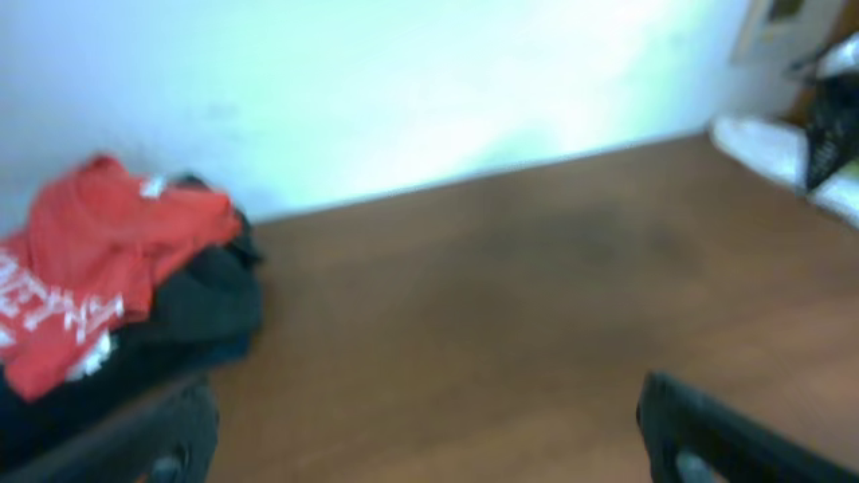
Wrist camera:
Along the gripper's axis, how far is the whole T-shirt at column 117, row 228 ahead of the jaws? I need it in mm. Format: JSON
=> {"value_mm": 301}
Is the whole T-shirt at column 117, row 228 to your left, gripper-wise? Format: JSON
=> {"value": true}
